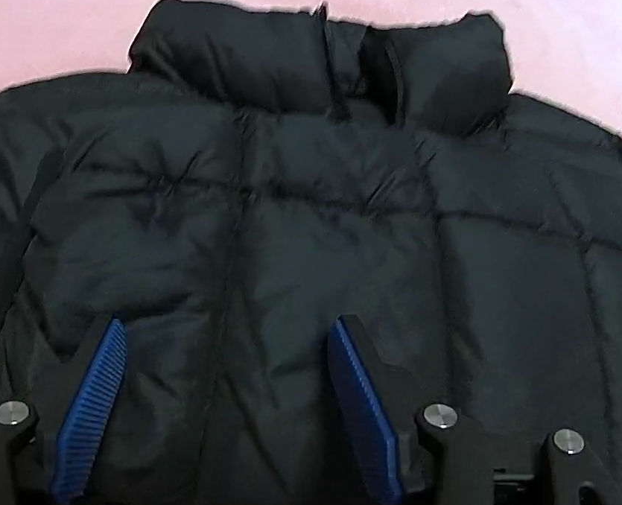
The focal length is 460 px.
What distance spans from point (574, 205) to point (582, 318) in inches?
2.35

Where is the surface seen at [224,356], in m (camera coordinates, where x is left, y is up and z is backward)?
(0.024, -0.030, -0.127)

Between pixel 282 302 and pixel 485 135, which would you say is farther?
pixel 485 135

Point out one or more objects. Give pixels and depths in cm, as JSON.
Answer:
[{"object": "black quilted puffer jacket", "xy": [296, 226], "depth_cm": 15.0}]

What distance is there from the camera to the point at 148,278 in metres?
0.129

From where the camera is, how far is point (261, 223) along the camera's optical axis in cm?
14.7

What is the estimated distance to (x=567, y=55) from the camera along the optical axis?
33.9 centimetres

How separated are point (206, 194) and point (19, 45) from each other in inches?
8.77

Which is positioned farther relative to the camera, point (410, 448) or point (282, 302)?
point (282, 302)

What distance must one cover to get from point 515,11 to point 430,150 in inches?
11.58

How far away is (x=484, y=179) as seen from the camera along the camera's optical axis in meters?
0.181

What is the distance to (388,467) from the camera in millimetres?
74

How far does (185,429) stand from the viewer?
11.6 centimetres

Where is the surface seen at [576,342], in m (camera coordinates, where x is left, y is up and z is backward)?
(-0.104, -0.036, -0.154)

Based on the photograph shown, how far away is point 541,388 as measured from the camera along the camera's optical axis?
141mm

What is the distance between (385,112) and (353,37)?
0.044m

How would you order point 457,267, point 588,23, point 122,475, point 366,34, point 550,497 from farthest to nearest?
point 588,23 → point 366,34 → point 457,267 → point 122,475 → point 550,497

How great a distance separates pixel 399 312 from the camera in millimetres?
144
